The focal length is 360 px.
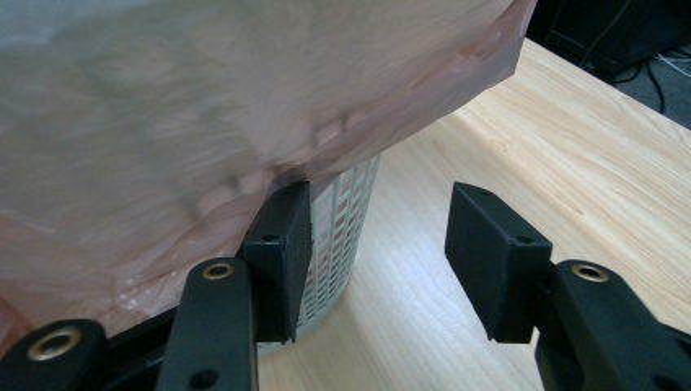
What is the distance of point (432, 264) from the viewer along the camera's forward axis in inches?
11.35

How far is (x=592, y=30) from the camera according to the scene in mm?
1225

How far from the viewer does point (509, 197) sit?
1.082 ft

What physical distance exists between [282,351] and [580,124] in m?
0.388

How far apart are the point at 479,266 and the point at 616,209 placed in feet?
1.045

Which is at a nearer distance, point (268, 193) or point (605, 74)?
point (268, 193)

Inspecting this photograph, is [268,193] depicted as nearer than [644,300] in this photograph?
Yes

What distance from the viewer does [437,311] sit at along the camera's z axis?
0.264 m

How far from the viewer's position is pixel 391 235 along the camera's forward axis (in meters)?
0.307

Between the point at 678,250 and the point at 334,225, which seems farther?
the point at 678,250

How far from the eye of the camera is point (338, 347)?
0.249 m

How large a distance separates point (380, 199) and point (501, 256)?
0.259 meters

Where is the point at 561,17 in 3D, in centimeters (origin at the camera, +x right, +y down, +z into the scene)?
(77.2, -63.5, 125.3)

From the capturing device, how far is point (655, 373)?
0.045m

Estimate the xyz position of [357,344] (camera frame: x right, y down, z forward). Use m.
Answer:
(0.009, 0.106, 0.250)

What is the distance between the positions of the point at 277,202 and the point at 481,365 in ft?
0.711

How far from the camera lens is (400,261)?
291 mm

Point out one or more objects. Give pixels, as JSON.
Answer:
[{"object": "white mesh basket", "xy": [347, 237]}]
